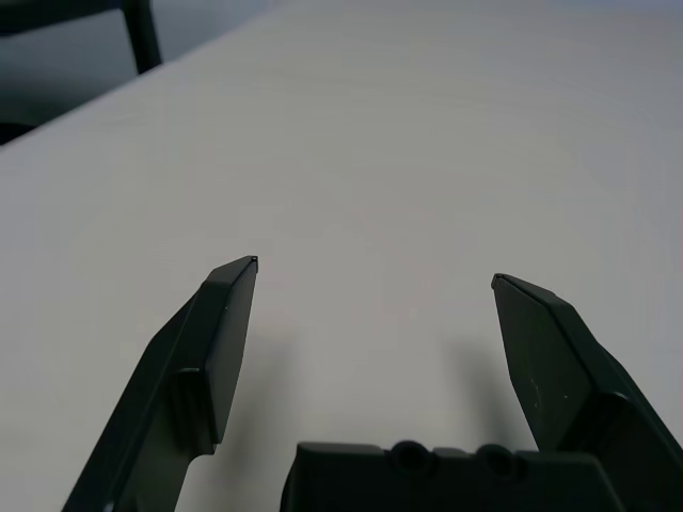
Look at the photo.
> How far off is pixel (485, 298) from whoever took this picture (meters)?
Around 0.230 meters.
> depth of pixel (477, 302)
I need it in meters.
Roughly 0.227 meters.
